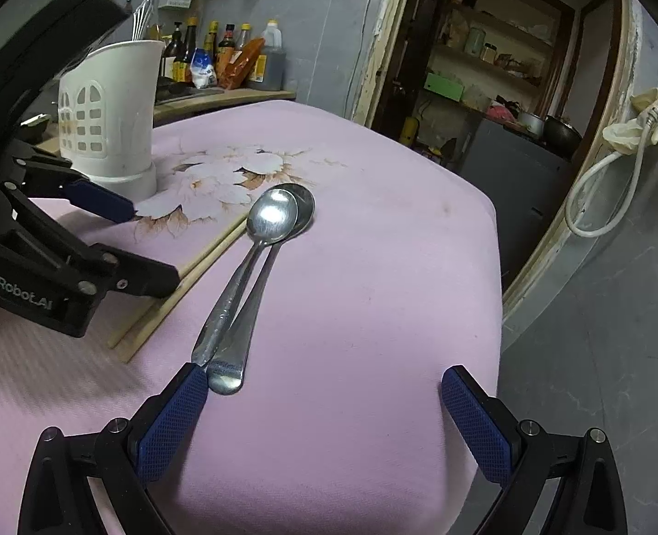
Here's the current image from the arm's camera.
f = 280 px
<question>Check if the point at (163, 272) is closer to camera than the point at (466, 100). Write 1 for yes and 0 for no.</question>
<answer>1</answer>
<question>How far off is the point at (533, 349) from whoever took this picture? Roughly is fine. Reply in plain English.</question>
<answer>It's roughly 0.73 m from the lens.</answer>
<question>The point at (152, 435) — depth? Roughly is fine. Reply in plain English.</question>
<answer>Close to 0.06 m.</answer>
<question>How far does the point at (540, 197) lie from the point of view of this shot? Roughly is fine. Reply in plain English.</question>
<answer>0.92 m or so.</answer>
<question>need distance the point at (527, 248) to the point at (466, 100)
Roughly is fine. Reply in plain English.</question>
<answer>About 1.18 m.</answer>
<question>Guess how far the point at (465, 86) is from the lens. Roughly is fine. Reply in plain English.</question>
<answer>Close to 1.50 m.</answer>
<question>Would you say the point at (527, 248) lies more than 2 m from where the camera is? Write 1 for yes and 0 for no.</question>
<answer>0</answer>
